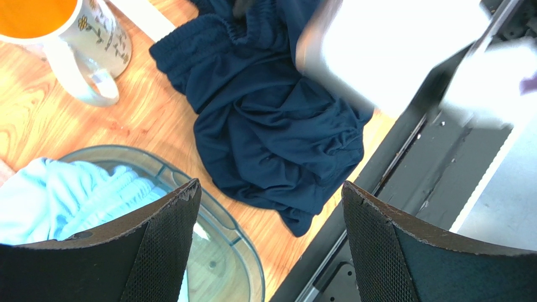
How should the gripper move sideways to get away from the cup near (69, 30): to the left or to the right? Right
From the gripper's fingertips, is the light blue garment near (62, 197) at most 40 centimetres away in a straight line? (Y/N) Y
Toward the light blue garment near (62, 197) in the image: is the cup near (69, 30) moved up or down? Down
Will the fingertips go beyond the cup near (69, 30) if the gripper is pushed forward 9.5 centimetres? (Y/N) N
